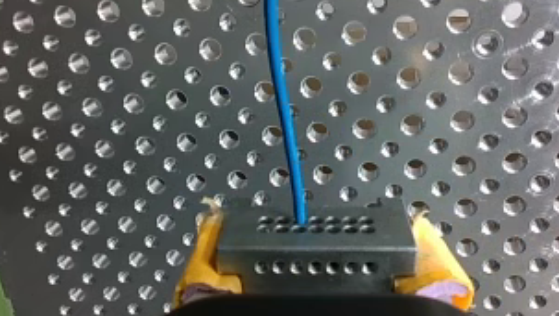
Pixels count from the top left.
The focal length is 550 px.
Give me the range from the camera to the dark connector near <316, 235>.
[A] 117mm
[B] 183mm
A
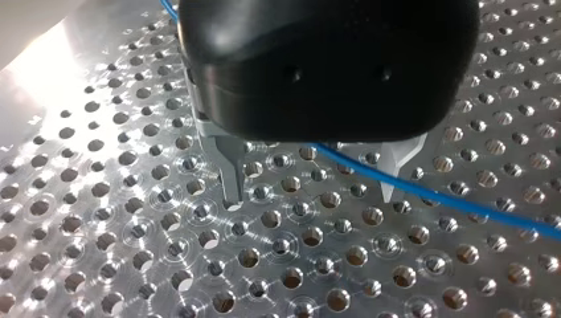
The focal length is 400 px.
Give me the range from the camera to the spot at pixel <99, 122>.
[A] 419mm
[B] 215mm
B
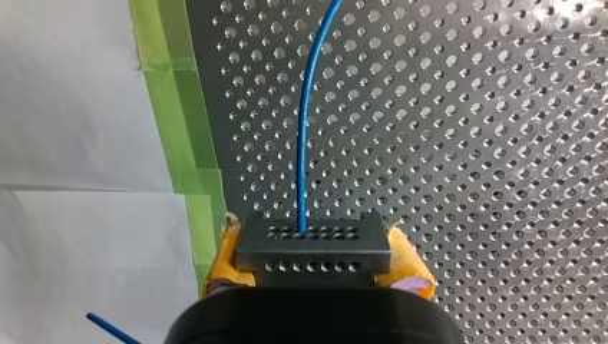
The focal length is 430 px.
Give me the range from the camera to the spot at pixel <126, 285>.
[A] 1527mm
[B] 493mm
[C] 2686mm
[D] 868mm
B
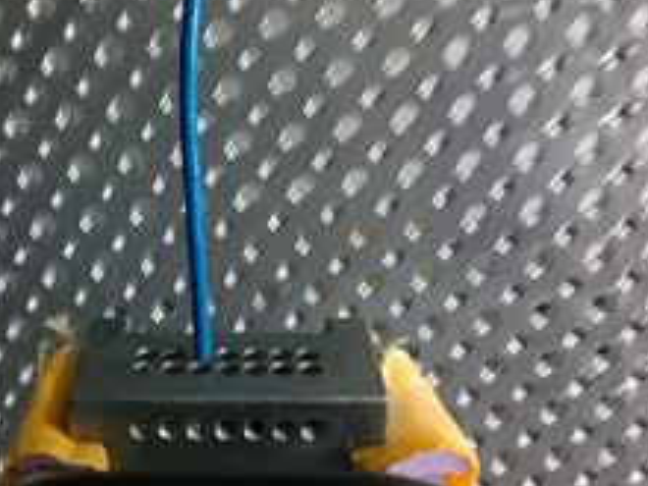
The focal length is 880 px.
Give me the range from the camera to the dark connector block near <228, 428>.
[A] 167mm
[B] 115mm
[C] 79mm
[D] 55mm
B
